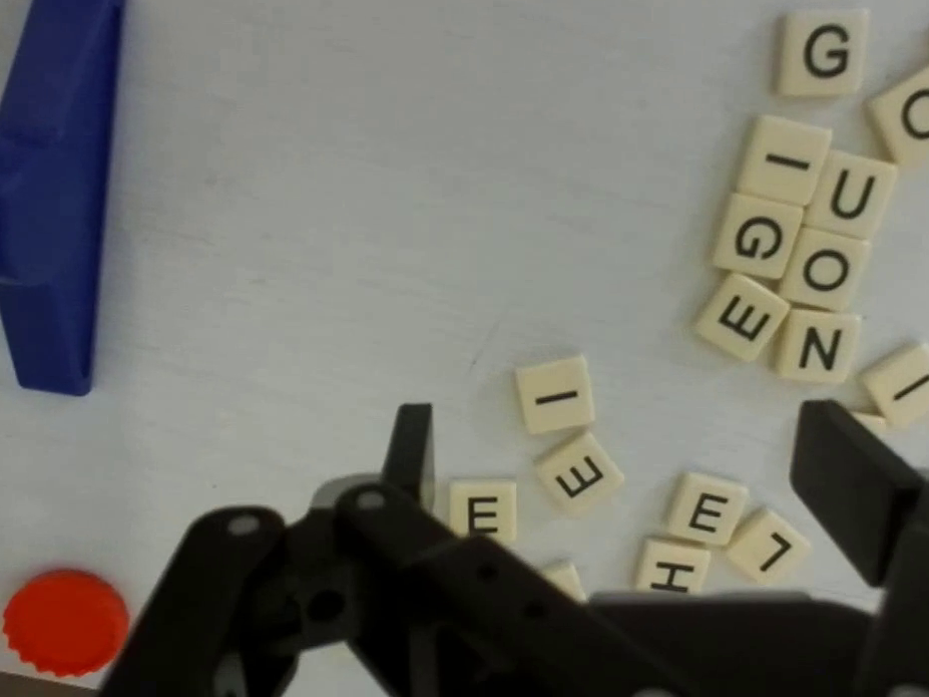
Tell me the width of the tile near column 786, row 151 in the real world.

1.9cm.

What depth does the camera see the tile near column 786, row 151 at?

17.5cm.

